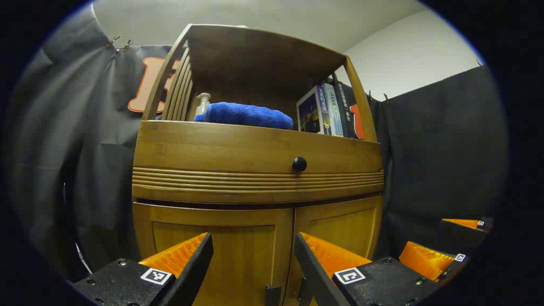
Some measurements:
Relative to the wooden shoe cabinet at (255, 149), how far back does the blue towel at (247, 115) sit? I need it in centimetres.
Around 4.0 centimeters deeper.

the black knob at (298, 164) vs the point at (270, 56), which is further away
The point at (270, 56), by depth.

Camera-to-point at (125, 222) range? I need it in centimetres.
Somewhere near 38.3 centimeters.

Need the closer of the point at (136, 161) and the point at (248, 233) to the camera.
Looks like the point at (136, 161).

